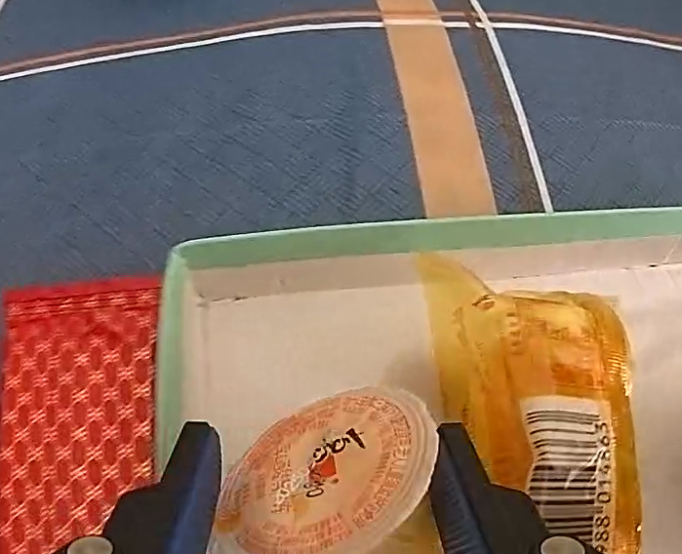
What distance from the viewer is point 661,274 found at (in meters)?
0.192

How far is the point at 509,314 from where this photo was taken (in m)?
0.130

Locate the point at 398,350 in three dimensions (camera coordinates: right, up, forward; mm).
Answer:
(17, -22, 175)

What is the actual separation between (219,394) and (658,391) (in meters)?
0.137

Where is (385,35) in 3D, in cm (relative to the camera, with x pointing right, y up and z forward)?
(1.9, 10.2, 23.9)

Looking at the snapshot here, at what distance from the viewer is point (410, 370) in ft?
0.565

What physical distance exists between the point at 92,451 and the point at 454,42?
0.681 ft

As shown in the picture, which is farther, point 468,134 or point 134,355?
point 468,134

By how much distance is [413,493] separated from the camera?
9.4 cm

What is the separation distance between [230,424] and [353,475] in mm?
69

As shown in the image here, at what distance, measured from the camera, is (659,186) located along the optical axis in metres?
0.211

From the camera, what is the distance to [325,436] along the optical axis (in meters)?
0.112

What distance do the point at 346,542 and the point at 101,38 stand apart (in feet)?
0.780

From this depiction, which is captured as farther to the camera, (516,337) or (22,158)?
(22,158)

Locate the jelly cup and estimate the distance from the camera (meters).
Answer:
(329, 494), 0.100 meters

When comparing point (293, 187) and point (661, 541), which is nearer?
point (661, 541)

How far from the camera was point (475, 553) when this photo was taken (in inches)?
3.21

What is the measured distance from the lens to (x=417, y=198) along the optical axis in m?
0.201
